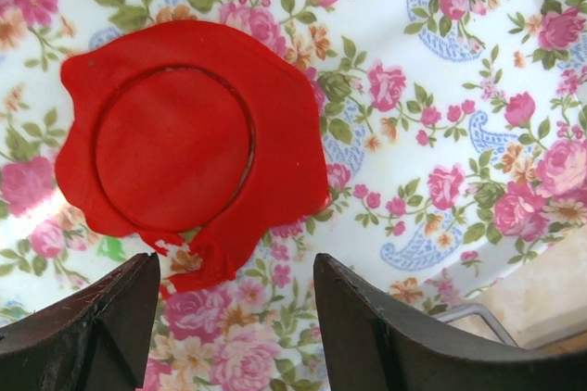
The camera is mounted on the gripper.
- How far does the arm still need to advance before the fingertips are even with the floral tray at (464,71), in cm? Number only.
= 8.0
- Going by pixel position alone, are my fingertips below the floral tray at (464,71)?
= yes
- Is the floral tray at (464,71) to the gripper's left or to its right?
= right
